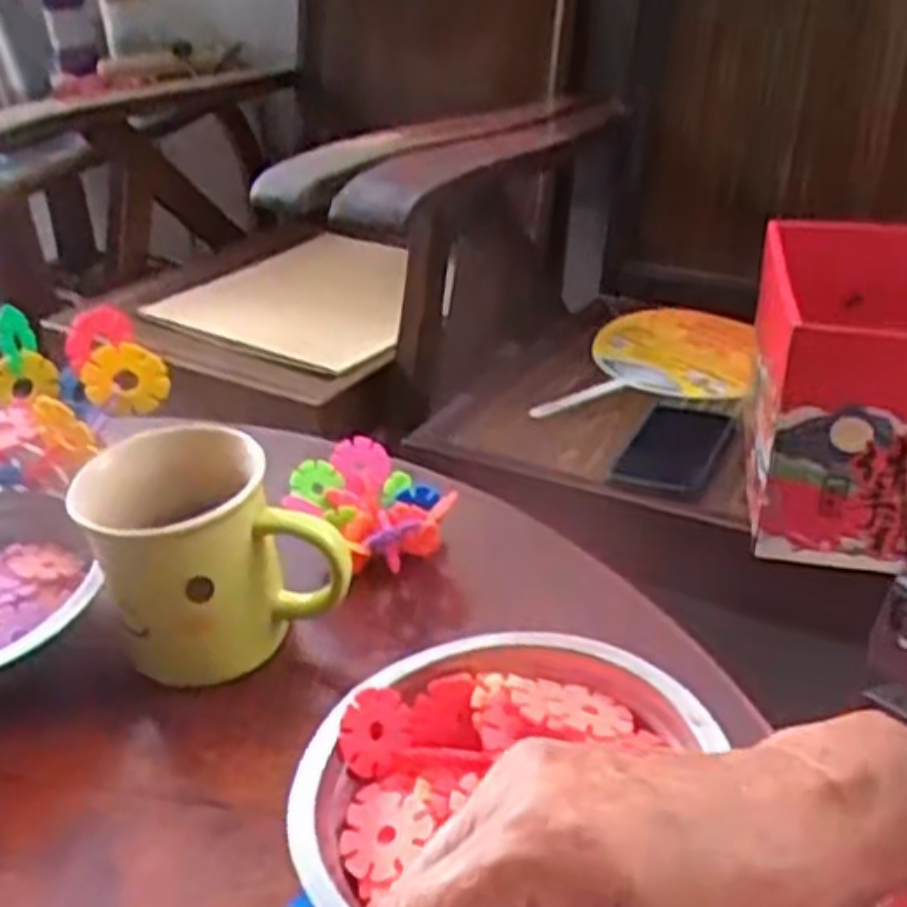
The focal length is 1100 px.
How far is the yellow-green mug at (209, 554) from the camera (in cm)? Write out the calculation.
Edges: (146, 430), (252, 672)
True span ≈ 11.7 cm
Span in the image = √((252 - 146)² + (672 - 430)²) = 264 px
Depth = focal length · true span / span in the image = 1100 · 11.7 / 264 = 48.8 cm
